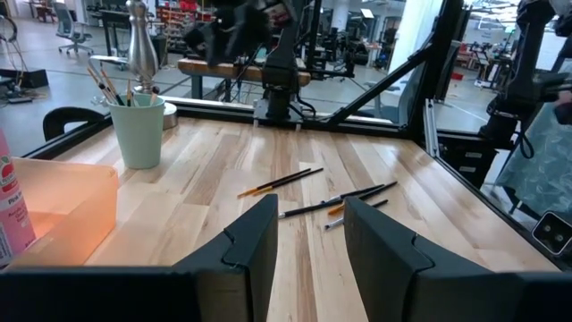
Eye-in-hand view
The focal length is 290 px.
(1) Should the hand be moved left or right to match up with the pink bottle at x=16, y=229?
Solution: left
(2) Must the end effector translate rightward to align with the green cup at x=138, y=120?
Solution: nope
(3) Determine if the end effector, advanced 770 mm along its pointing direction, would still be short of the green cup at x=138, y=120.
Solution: nope
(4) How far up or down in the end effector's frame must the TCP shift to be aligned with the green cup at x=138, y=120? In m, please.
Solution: 0.03 m down
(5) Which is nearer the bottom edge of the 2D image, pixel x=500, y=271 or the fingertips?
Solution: pixel x=500, y=271
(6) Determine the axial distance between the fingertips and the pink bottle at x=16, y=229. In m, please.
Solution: ~0.13 m
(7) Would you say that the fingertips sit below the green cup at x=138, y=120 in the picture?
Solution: yep
